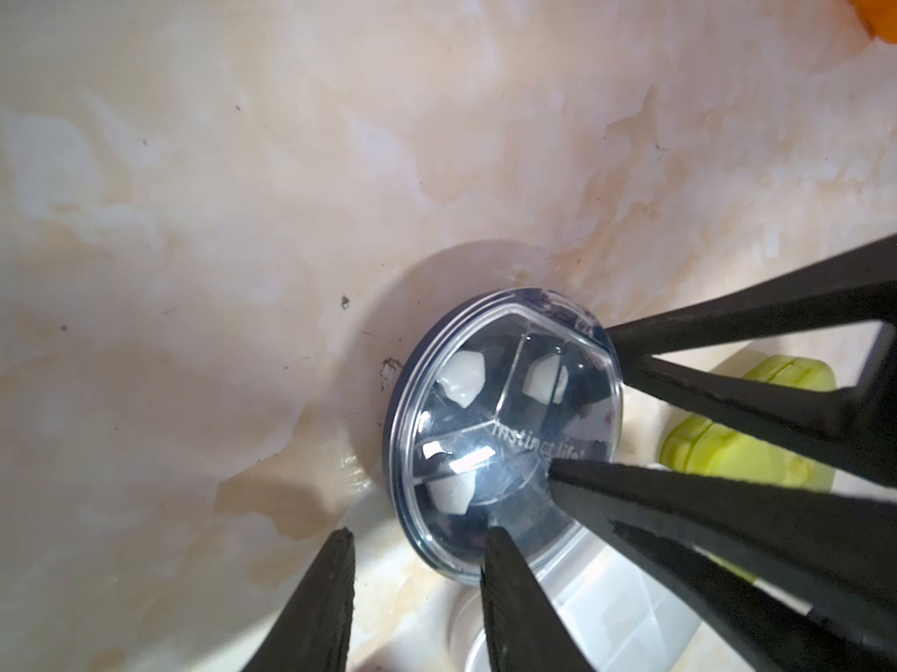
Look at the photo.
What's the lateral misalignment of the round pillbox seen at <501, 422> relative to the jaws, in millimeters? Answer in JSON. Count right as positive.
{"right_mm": 25}
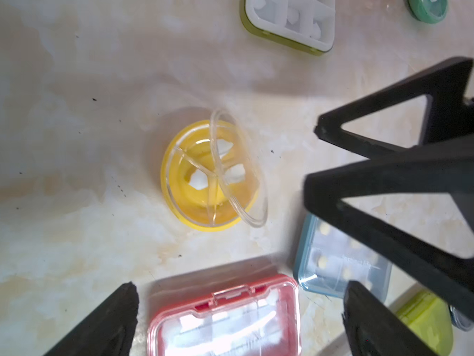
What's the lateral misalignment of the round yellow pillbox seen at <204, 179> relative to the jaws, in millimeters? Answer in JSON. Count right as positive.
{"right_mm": -24}
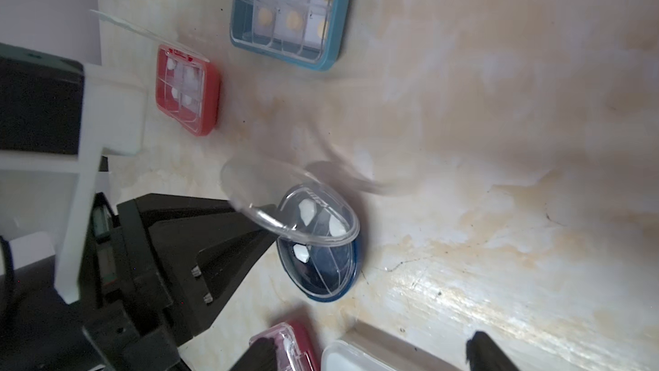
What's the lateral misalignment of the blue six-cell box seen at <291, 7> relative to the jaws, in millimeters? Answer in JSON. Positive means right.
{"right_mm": -62}
